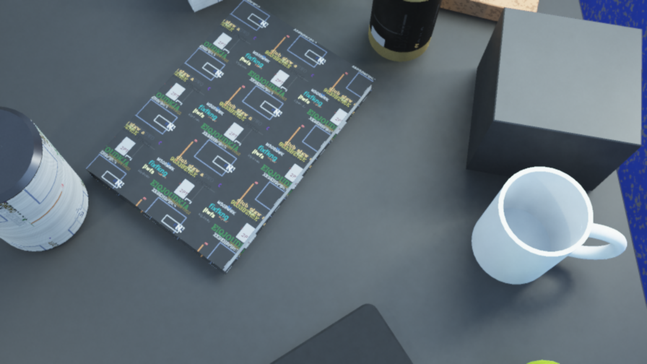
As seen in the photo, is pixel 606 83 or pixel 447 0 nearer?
pixel 606 83

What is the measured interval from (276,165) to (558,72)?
0.745ft

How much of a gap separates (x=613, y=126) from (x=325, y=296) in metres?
0.247

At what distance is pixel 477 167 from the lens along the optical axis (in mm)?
559

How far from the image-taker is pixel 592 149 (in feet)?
1.629

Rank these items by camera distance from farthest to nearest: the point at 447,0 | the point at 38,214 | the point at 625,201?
the point at 625,201
the point at 447,0
the point at 38,214

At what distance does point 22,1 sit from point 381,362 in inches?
17.91

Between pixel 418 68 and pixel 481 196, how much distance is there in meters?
0.130

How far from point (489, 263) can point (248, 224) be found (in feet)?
0.620

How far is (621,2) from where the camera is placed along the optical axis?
1.232 meters

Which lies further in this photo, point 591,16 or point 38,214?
point 591,16

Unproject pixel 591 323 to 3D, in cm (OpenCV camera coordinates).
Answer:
(20.7, 11.0, 52.2)

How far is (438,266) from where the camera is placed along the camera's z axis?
1.758ft

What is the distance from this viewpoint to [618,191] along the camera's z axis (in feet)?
1.847

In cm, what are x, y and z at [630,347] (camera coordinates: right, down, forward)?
(23.5, 12.6, 51.6)

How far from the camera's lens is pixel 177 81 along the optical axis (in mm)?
573

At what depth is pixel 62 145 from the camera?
56.7 centimetres

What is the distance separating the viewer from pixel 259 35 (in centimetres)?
59.2

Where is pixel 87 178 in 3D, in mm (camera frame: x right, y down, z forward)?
(-195, -3, 557)

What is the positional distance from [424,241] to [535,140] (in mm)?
118

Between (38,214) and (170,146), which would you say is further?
(170,146)

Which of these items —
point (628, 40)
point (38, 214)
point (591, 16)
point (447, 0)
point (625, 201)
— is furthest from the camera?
point (591, 16)

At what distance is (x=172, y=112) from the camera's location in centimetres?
56.2
